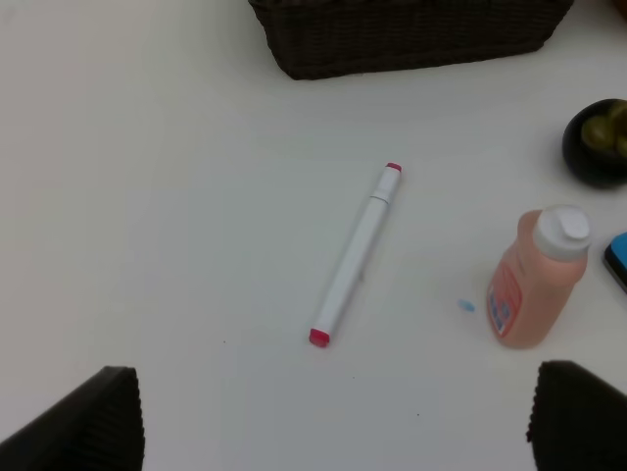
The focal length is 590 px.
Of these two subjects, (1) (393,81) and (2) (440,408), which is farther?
(1) (393,81)

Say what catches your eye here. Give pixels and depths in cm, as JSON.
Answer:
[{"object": "marker", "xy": [357, 255], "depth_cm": 39.4}]

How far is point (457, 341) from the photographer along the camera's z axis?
369 mm

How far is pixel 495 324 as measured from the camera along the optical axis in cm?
37.2

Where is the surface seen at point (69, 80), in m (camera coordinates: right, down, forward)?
(-0.202, -0.126, 0.501)

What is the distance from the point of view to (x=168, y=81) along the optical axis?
0.50 meters

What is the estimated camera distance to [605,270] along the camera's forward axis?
40.0 cm

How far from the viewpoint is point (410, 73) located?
0.51m

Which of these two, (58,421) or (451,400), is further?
(451,400)

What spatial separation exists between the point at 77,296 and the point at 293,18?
242mm

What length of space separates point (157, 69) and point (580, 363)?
0.39m

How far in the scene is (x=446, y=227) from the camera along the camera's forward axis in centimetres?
41.7

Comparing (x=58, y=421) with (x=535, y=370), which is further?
(x=535, y=370)

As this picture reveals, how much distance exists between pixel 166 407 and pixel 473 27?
359mm

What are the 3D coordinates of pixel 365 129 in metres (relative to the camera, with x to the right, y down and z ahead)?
(0.042, -0.082, 0.471)

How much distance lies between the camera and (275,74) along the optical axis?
0.51m

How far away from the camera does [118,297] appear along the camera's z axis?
1.268 ft

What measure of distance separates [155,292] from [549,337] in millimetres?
251
